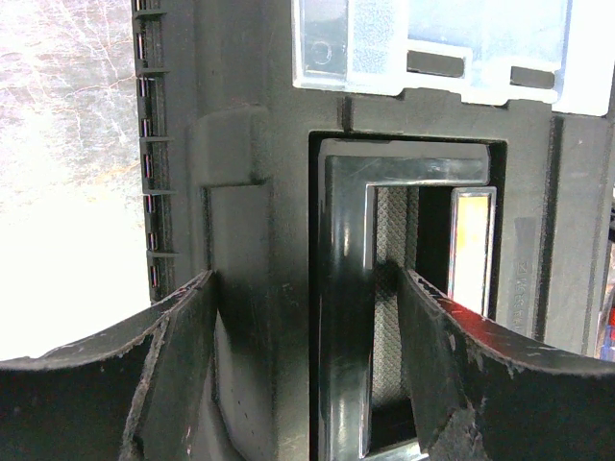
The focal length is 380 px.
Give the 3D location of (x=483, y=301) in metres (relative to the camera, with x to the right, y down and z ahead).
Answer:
(0.065, 0.026, 0.142)

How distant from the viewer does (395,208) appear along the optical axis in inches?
5.40

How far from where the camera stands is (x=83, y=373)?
0.057 meters

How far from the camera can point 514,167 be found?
136 millimetres

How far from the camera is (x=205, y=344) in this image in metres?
0.121

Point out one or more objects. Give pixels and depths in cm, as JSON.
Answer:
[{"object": "handle", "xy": [346, 288], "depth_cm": 11.7}]

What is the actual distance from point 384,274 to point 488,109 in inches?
2.65

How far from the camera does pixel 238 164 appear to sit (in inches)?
4.32

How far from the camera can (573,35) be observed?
0.448 ft

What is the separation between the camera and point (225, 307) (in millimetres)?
131

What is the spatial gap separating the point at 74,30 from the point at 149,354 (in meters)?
0.261

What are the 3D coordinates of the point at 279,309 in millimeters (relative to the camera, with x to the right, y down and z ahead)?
(-10, 23, 111)

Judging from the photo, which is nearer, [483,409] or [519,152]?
[483,409]

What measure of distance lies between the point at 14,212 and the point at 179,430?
23.3 cm

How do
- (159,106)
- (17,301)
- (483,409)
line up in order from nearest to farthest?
(483,409) < (159,106) < (17,301)

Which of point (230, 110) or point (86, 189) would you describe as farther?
point (86, 189)

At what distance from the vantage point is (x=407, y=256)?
5.62 inches
